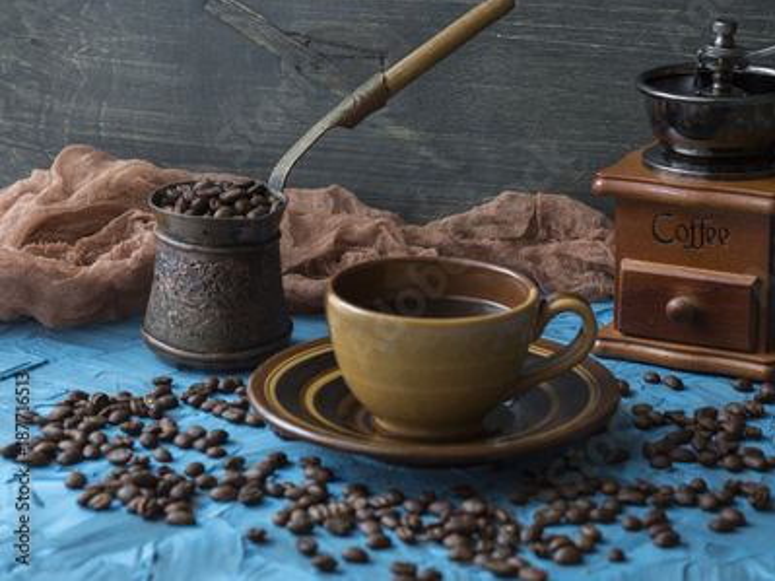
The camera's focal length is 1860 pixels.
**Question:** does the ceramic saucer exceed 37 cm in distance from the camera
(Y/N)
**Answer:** Y

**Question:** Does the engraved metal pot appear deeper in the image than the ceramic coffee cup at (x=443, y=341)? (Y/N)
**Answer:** Y

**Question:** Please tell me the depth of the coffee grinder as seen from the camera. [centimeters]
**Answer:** 85.3

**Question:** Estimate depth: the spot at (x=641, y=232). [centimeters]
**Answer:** 87.7

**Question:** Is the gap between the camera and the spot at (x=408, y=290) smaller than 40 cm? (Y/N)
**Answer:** N

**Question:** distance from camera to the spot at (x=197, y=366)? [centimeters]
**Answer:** 86.2

